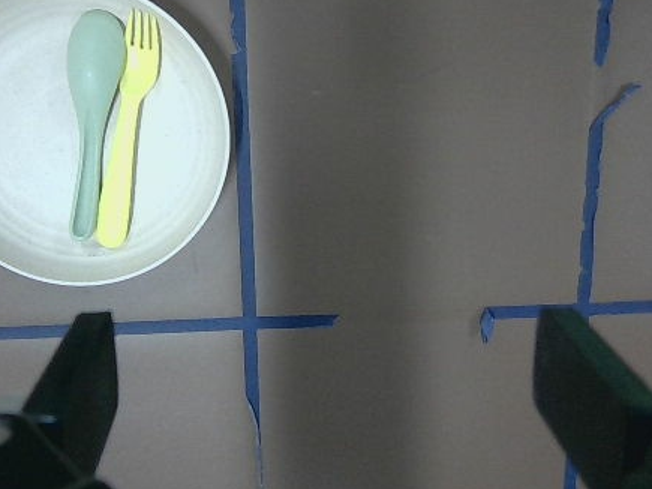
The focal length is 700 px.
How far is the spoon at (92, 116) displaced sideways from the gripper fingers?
left 137 mm

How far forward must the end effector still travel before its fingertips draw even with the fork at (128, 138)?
around 299 mm

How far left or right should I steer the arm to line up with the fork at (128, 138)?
left 112 mm

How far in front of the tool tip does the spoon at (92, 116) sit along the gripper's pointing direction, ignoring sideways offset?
around 305 mm

